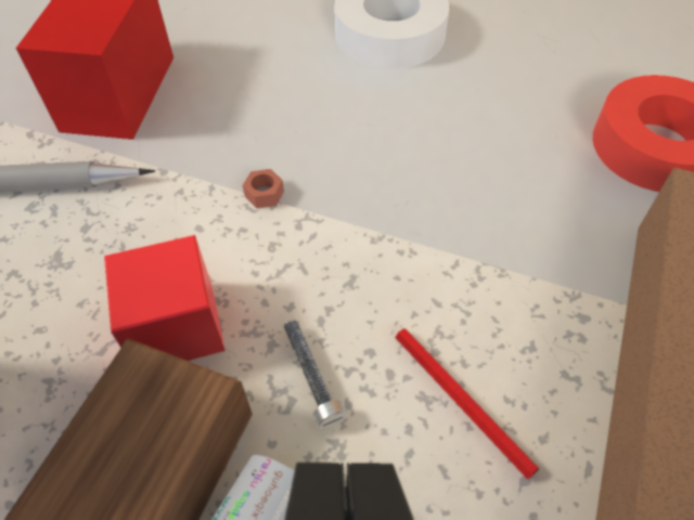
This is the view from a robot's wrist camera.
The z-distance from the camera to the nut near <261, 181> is 290mm.
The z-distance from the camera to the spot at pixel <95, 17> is 289mm.
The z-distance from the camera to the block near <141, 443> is 190mm.
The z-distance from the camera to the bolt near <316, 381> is 226mm.
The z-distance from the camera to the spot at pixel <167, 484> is 183mm.
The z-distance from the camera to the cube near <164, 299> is 217mm.
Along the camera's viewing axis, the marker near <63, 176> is 285mm out.
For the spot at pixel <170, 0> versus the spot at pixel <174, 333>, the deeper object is the spot at pixel <170, 0>.
